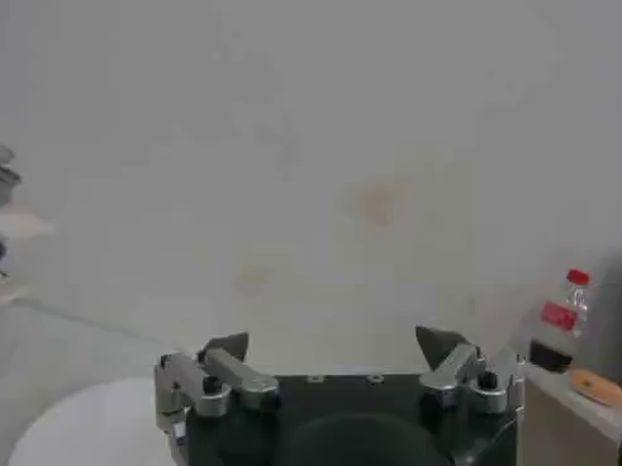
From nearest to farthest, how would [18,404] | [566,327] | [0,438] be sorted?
[0,438], [18,404], [566,327]

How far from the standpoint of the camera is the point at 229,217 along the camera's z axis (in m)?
0.652

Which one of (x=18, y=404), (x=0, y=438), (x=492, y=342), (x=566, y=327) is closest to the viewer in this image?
(x=0, y=438)

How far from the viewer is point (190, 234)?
2.138 feet

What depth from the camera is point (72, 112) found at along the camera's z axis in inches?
25.09

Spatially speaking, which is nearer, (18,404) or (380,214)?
(18,404)

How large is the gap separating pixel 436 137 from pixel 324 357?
1.310ft

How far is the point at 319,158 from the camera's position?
65.2 centimetres

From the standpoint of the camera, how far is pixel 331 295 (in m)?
0.670

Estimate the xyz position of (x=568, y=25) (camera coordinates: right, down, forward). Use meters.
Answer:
(0.408, -0.328, 0.647)

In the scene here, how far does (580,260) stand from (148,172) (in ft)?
2.373

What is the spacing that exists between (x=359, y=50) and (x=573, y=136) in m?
0.376

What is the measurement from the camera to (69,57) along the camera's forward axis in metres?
0.632

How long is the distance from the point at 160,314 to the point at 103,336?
8.6 cm

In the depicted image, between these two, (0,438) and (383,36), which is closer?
(0,438)

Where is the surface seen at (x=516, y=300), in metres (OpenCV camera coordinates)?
(0.345, 0.114, 0.686)

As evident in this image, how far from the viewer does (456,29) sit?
643mm

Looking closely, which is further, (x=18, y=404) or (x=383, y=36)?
(x=383, y=36)

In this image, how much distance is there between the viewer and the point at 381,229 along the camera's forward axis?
66.5 cm

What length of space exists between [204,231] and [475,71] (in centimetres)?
49.7

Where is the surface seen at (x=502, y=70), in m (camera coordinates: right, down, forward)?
(0.304, -0.258, 0.651)

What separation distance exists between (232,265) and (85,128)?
1.014 feet

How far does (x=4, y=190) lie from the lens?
345 millimetres
